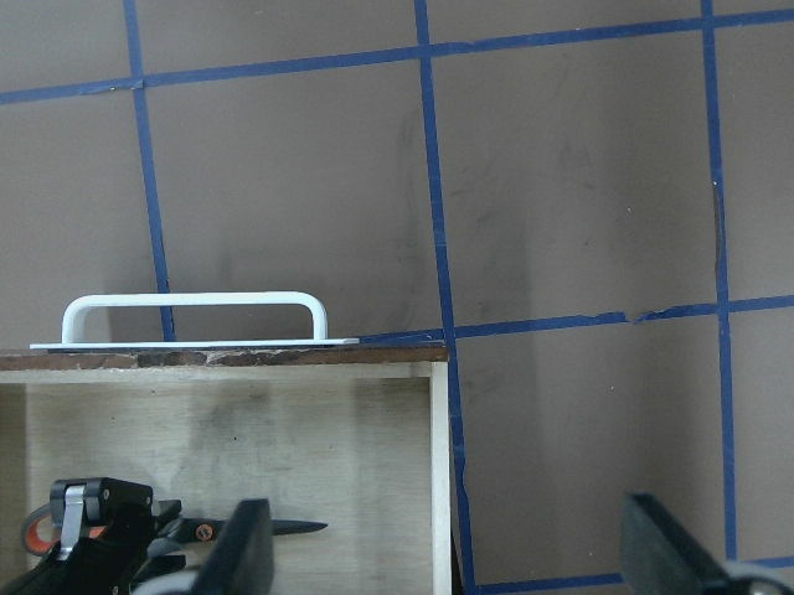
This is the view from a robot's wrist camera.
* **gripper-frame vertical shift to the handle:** 1.9 centimeters up
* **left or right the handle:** left
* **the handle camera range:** 36.7 centimeters
